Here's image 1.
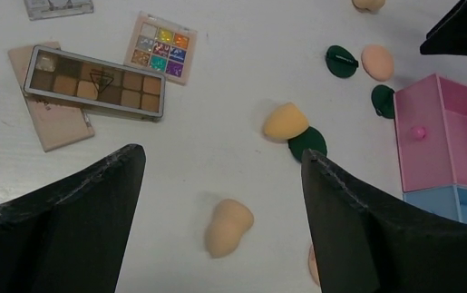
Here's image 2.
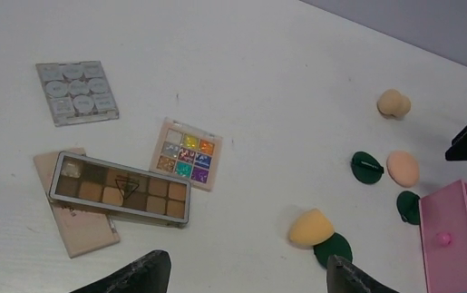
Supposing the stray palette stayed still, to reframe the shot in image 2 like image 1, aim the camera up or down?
down
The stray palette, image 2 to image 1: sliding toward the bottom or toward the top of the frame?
toward the top
